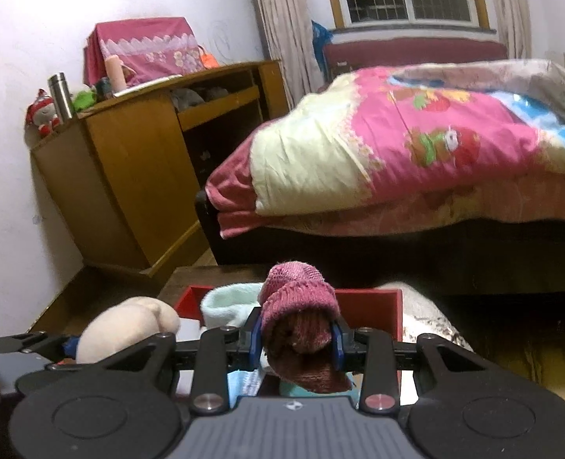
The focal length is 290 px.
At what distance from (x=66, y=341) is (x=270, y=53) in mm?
2808

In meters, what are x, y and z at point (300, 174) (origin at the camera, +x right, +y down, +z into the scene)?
(0.026, -0.080, 0.416)

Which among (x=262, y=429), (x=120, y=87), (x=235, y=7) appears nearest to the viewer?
(x=262, y=429)

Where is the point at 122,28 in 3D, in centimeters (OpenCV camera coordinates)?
(-73.6, -92.9, 94.6)

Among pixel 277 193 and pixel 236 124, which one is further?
pixel 236 124

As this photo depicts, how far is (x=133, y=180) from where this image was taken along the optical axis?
751 millimetres

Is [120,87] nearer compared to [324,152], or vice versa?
[324,152]

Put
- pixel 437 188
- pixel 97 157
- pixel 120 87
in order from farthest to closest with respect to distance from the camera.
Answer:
pixel 120 87 → pixel 97 157 → pixel 437 188

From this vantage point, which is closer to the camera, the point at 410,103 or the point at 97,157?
the point at 410,103

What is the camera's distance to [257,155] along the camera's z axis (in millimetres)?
466

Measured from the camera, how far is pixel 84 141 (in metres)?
0.607

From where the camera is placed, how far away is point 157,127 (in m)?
0.816

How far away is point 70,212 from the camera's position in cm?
84.0

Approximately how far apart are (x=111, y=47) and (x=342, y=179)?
120.6cm

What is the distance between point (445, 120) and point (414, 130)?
5.1 cm

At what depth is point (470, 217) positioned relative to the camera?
37.3 cm

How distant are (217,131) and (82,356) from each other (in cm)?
148.7

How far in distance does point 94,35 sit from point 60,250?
0.910 m

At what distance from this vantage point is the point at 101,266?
92.5 centimetres

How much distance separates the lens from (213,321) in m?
0.263

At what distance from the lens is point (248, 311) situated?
9.67 inches

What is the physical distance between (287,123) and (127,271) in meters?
0.702

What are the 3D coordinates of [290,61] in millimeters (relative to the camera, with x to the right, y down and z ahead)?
(56, -1533, 2339)
